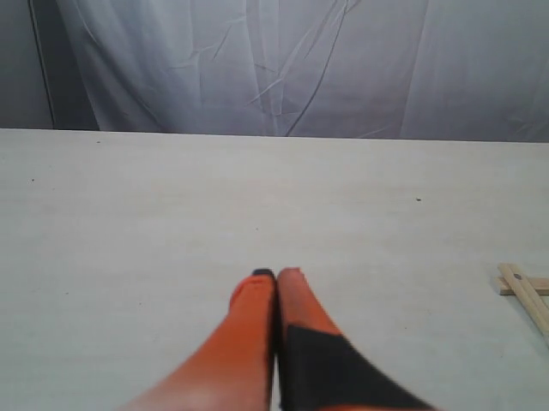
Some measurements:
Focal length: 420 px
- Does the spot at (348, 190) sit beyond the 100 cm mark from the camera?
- No.
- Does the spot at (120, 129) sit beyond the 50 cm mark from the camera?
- Yes.
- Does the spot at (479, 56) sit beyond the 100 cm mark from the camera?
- No.
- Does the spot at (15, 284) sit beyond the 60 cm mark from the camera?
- No.
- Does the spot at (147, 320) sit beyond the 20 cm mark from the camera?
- Yes.
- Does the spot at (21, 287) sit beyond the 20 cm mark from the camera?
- Yes.
